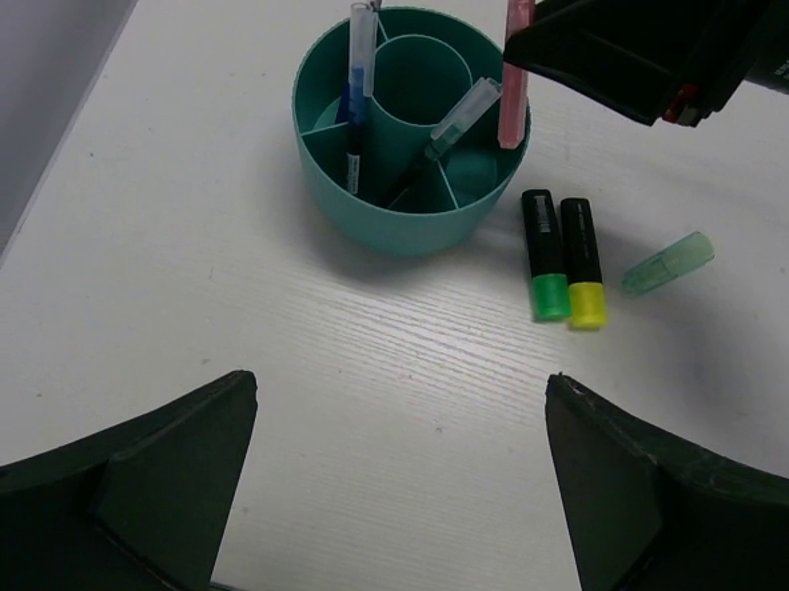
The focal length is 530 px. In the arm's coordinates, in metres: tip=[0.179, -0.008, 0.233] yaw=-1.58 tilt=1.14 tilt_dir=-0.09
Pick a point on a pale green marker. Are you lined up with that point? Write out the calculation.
Pale green marker: at (668, 263)
Spot straight below the gripper: (357, 428)
Offset right in the image ≈ 0.239 m
Offset up in the image ≈ 0.129 m
Image right, in the arm's axes = (cos(yaw), sin(yaw)) = (cos(-1.58), sin(-1.58)) = (-0.009, -1.000)
Image up, in the arm's axes = (-sin(yaw), cos(yaw)) = (1.000, -0.009)
Move = offset right × image right + offset up × image up = 0.239 × (-0.009, -1.000) + 0.129 × (1.000, -0.009) = (0.127, -0.240) m
Target = tip + move = (0.179, -0.008) + (0.127, -0.240) = (0.306, -0.248) m
Distance to move = √(0.127² + (-0.240)²) = 0.272 m
Lined up (within 0.02 m)? 0.272 ≥ 0.02, so no
